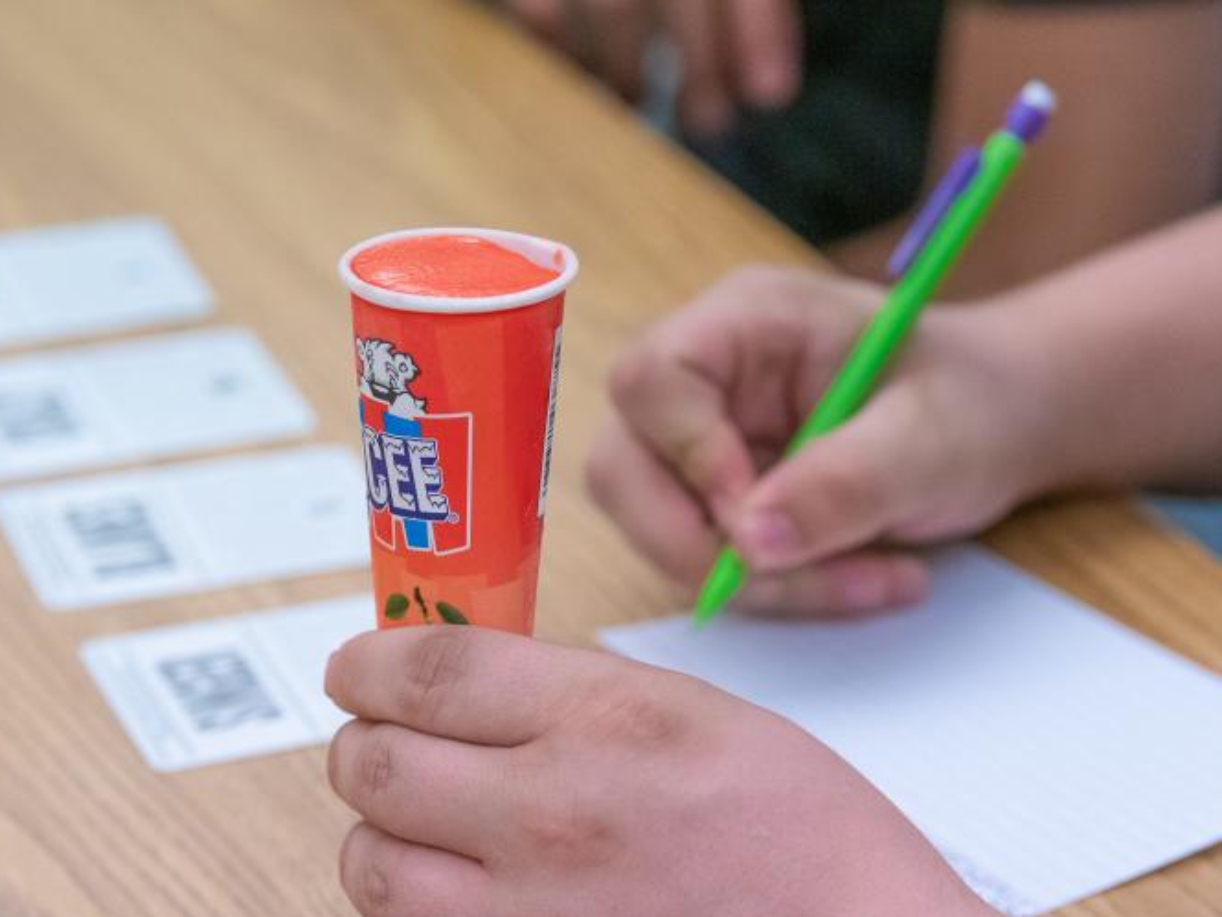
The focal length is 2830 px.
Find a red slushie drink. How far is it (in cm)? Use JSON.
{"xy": [456, 418], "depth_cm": 49.2}
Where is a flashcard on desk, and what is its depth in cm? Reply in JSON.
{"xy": [105, 405], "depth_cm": 75.7}
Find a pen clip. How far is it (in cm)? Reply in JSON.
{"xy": [934, 210], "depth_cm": 64.6}
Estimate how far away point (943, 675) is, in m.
0.646
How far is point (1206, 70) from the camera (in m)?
0.852
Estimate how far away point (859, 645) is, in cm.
65.9
